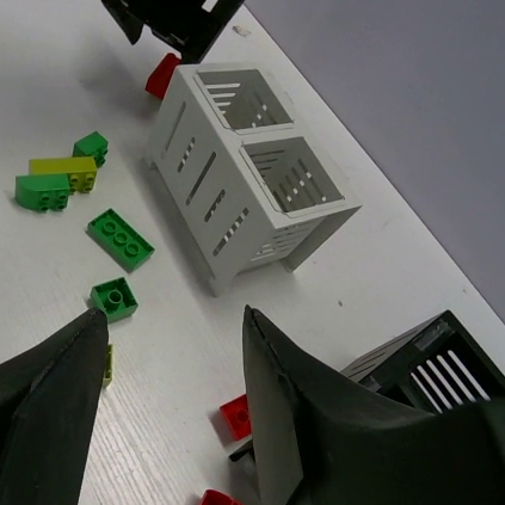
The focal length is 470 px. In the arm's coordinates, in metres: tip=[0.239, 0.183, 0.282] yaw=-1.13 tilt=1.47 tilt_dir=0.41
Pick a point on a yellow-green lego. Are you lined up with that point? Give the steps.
Yellow-green lego: pixel (80, 170)
Going straight down, the gripper lands at: (70, 466)
Gap right in the picture ≈ -0.036 m (as if seen from straight overhead; perspective puts the point's pixel right of the landing spot)
Gap up in the picture ≈ 0.264 m
Picture right, in the arm's axes = (cos(yaw), sin(yaw)) = (cos(-1.13), sin(-1.13)) = (0.427, -0.904)
Picture up, in the arm's axes = (-sin(yaw), cos(yaw)) = (0.904, 0.427)
Move = gap right * picture right + gap up * picture up = -0.036 * (0.427, -0.904) + 0.264 * (0.904, 0.427) = (0.223, 0.145) m
Goal = tip + move = (0.239, 0.183) + (0.223, 0.145) = (0.462, 0.328) m
Length of the move = sqrt(0.223^2 + 0.145^2) = 0.266 m
Lined up (within 0.02 m)? 0.266 >= 0.02, so no
